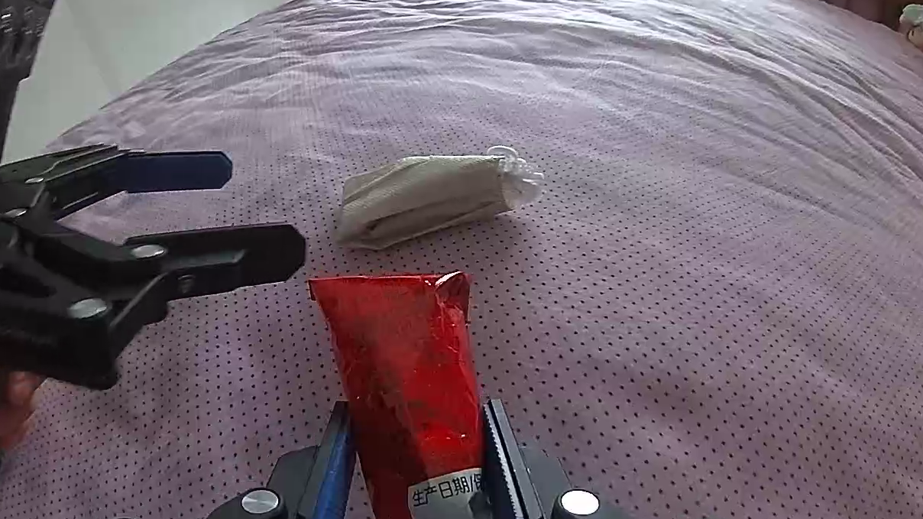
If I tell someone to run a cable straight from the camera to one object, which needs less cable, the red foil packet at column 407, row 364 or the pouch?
the red foil packet
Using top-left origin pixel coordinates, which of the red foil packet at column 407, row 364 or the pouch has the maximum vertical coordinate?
the red foil packet
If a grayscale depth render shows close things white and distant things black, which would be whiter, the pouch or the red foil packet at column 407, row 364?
the red foil packet
